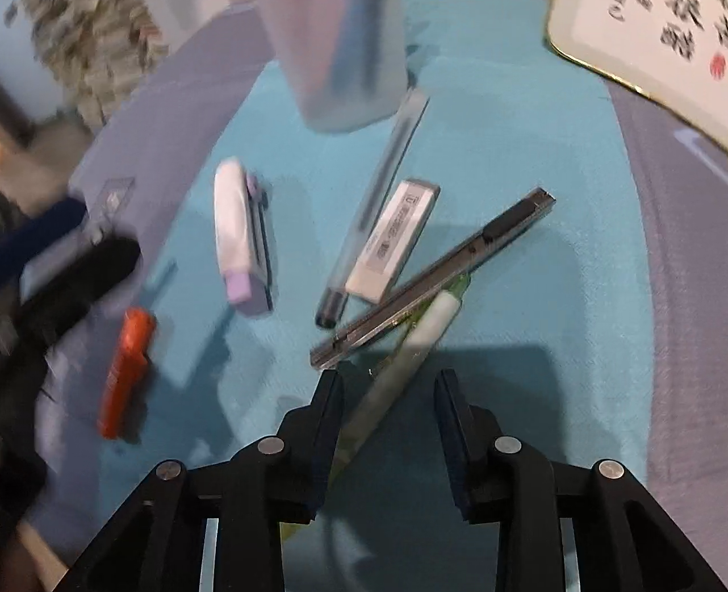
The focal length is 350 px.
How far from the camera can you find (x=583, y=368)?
116mm

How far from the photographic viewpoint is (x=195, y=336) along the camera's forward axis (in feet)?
0.487

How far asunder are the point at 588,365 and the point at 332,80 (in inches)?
6.94

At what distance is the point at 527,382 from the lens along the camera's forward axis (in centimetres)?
11.9

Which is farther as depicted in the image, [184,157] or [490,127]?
[184,157]

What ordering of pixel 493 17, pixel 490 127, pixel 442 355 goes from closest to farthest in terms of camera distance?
pixel 442 355
pixel 490 127
pixel 493 17

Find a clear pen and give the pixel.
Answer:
(377,201)

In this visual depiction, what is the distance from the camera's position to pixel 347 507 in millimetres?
112

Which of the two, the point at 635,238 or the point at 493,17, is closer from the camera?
the point at 635,238

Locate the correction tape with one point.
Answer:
(238, 230)

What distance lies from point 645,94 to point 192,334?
12.78 inches

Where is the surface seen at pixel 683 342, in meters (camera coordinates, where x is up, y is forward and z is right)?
(-0.022, 0.108, 0.144)

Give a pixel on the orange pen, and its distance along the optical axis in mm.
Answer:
[124, 373], 137 mm

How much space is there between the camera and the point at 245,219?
0.142 m

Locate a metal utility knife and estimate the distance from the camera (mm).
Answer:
[439, 275], 131 mm

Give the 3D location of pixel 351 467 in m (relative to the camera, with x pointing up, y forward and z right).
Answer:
(-0.063, 0.118, -0.005)

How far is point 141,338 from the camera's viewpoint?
0.479 feet

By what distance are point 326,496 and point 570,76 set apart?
0.928 feet

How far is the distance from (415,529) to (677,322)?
145 mm

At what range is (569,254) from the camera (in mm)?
134

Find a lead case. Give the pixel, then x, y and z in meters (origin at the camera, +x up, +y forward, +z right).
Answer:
(394,241), at (0.022, 0.138, 0.012)

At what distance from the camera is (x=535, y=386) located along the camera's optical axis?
118 mm

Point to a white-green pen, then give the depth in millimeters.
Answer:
[411, 356], 124 millimeters
